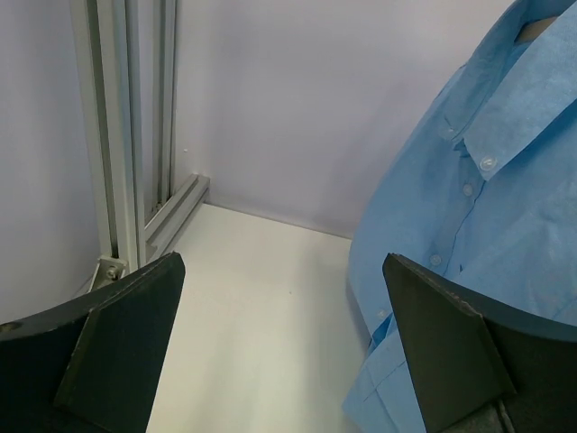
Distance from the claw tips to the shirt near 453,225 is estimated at 0.260 m.
